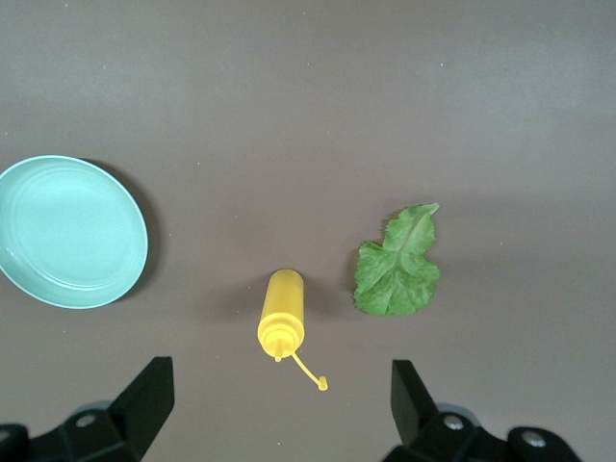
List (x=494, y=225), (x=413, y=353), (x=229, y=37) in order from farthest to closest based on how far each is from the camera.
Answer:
(x=413, y=353), (x=494, y=225), (x=229, y=37)

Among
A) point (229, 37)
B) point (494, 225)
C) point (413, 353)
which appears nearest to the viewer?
point (229, 37)

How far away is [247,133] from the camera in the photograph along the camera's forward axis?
17.96 inches

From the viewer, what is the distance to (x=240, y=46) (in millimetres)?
431

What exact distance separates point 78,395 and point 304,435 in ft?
1.137

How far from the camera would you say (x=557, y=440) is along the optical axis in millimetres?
95

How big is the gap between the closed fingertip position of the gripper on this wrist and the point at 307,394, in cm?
43.6

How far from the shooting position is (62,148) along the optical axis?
0.457 m

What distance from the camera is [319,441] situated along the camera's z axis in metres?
0.583

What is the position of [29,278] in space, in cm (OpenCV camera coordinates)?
(-36.9, 6.0, 48.4)

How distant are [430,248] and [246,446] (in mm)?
418

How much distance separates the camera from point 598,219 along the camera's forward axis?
496mm

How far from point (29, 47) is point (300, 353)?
20.11 inches

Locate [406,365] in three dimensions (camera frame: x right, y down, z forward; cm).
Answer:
(3.6, 5.0, 13.9)

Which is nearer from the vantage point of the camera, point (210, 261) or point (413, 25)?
point (413, 25)

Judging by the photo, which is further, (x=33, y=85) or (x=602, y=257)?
(x=602, y=257)

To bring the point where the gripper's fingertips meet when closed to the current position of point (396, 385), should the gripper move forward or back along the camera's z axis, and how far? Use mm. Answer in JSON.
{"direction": "back", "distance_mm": 23}

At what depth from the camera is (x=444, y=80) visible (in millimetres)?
445

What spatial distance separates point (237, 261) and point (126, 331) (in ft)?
0.636

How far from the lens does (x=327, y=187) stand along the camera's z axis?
476 mm

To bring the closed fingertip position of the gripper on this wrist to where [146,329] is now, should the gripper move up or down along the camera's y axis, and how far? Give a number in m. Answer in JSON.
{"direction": "down", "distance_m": 0.078}

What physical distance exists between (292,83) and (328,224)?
180 millimetres

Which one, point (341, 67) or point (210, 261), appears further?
point (210, 261)

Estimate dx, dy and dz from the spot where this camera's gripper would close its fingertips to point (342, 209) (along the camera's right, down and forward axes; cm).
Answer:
(5.2, -9.0, 32.1)

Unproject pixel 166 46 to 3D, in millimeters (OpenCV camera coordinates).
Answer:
(-168, -216, 429)

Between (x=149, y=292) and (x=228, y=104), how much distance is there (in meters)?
0.273

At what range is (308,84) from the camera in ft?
1.452
